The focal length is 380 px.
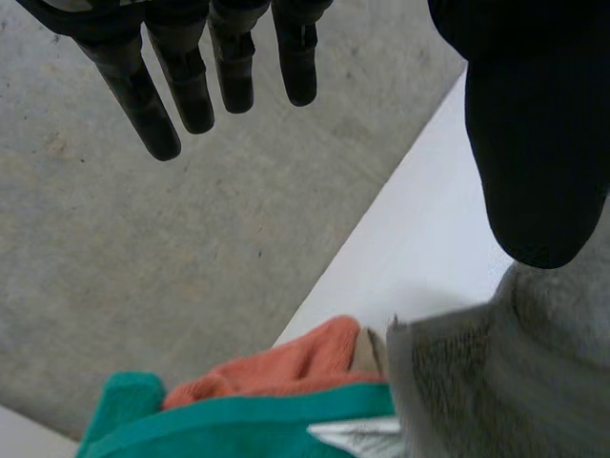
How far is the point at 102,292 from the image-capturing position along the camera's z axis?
52.2 cm

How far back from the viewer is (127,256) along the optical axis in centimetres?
52.7

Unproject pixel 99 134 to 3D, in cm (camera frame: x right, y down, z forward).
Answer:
(-28.3, -13.4, 50.9)

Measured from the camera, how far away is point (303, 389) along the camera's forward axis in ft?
0.793

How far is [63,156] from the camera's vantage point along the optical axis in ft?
1.638

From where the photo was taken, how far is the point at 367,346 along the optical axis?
1.022 ft

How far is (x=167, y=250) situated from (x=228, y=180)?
0.134 meters

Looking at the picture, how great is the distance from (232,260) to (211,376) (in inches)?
10.91

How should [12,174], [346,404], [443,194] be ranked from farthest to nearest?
1. [12,174]
2. [443,194]
3. [346,404]

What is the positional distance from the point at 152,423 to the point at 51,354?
0.385 m

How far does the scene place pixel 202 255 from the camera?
552mm

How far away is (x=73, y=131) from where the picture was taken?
1.642ft

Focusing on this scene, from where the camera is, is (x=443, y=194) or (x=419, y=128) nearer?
(x=443, y=194)

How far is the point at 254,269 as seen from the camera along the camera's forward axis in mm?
572

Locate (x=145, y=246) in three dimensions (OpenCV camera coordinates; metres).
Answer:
(-0.229, 0.021, 0.532)

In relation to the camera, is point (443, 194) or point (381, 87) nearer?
point (443, 194)

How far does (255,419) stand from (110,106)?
47.3 centimetres

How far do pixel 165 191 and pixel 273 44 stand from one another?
27.1 centimetres

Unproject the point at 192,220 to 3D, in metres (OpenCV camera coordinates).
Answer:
(-0.166, -0.017, 0.545)

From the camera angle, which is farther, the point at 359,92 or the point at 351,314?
the point at 359,92

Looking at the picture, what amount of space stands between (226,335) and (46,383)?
0.249 metres

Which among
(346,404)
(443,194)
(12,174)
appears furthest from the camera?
(12,174)

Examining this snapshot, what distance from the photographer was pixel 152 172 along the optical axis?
52.8 cm
